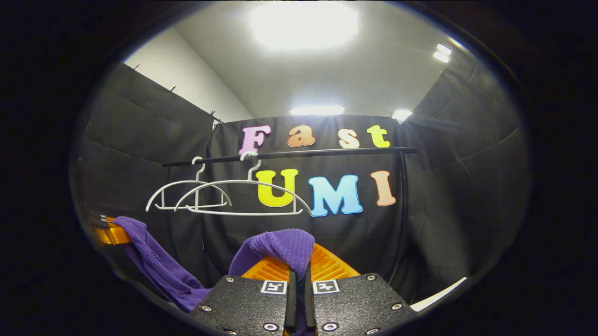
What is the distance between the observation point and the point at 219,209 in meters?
0.96

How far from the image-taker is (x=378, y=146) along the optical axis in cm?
110.3

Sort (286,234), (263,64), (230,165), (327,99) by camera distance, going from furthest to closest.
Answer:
(327,99)
(263,64)
(230,165)
(286,234)

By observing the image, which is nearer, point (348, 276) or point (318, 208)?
point (348, 276)

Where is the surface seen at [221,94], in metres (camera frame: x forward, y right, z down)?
(2.022, -1.354, -1.525)

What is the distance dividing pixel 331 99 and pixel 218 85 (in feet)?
6.87

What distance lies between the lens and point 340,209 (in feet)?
3.01

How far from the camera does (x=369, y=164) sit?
1.04 meters

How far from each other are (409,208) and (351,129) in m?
0.85

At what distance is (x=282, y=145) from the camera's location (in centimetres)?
116.3

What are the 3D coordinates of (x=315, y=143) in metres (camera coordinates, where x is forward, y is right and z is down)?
(1.156, 0.125, -0.254)

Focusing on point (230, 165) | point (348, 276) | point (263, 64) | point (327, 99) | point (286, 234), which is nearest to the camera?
point (348, 276)

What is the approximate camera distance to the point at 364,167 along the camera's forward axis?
102.8 cm

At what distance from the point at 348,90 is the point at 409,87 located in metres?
1.24

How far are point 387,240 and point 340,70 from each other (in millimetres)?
2550

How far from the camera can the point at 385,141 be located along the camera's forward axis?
1.13m

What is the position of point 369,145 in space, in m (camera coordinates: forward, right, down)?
(1.116, 0.567, -0.237)

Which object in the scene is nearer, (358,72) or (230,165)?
(230,165)

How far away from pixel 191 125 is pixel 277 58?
5.374ft

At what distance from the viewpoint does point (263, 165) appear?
43.25 inches

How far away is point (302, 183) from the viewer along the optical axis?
1021 mm

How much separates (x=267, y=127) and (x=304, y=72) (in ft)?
5.02

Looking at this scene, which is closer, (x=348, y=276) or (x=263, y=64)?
(x=348, y=276)
